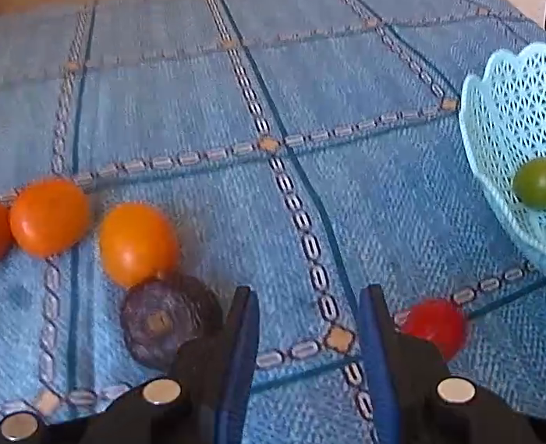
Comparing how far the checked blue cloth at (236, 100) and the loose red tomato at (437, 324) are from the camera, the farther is the checked blue cloth.
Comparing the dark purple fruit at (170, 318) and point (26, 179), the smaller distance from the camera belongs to the dark purple fruit at (170, 318).
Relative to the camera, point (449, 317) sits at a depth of 18cm.
